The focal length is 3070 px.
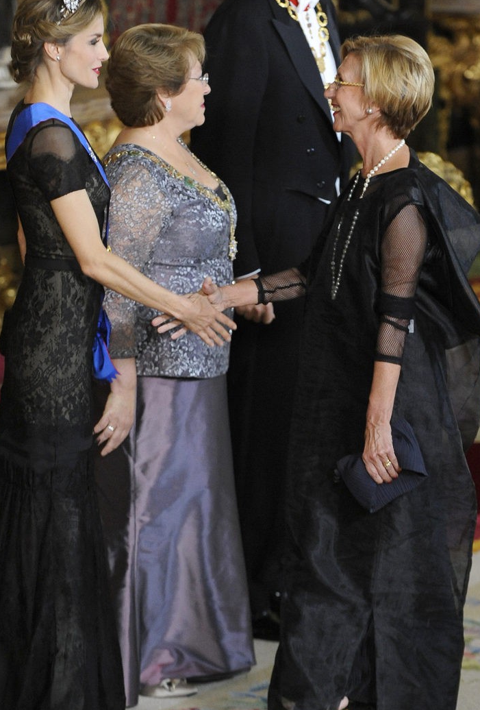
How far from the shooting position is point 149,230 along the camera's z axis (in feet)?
24.9

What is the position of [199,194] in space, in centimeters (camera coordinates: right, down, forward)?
(-10, -41, 779)

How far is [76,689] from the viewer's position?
7.13 m

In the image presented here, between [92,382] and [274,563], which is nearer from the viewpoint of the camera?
[92,382]

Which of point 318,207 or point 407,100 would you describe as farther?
point 318,207

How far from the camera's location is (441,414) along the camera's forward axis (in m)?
7.18

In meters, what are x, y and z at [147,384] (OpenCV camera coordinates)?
(-0.24, 0.08, 8.02)

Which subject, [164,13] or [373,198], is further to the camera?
[164,13]

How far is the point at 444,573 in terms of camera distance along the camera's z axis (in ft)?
23.7

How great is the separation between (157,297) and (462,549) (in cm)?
94

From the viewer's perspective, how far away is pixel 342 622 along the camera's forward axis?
284 inches

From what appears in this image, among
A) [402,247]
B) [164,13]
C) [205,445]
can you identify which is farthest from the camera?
[164,13]

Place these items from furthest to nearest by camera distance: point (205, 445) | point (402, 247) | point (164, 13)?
point (164, 13) > point (205, 445) > point (402, 247)

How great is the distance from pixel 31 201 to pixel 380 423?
3.06ft

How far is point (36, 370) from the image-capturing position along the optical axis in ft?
23.3

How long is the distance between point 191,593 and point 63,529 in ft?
3.70

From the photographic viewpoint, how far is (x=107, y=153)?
7.70 metres

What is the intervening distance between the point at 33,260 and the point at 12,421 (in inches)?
15.7

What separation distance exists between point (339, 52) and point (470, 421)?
6.64 feet

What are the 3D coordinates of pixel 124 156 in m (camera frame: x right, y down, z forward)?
(-0.29, -0.49, 7.66)

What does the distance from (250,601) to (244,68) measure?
5.16 ft

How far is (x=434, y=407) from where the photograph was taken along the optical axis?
7156 mm

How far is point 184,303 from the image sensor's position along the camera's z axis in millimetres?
7525
